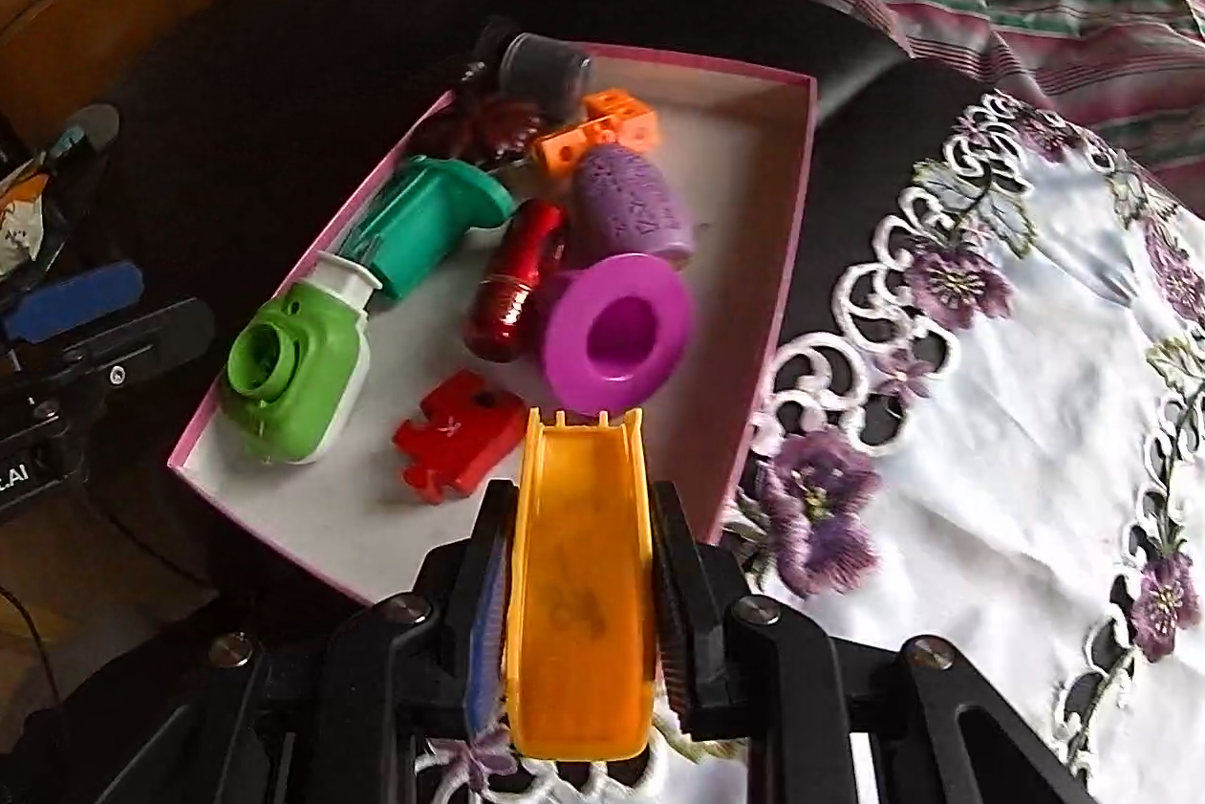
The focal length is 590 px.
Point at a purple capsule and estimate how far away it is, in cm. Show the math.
Location: (632, 208)
Edge pixels: (574, 196), (683, 209)
Apparent size = sqrt((683 - 574)^2 + (209 - 196)^2) = 110 px
Real size ≈ 4.5 cm
Depth = focal length * real size / apparent size = 590 * 4.5 / 110 = 24.1 cm
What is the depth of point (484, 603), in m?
0.08
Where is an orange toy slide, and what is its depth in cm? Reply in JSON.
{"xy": [584, 581], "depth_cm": 10.1}
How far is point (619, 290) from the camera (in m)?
0.18
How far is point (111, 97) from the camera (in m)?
0.52
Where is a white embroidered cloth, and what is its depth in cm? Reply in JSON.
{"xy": [1071, 438], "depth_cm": 18.5}
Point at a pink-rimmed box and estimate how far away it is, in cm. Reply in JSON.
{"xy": [785, 266], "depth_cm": 20.2}
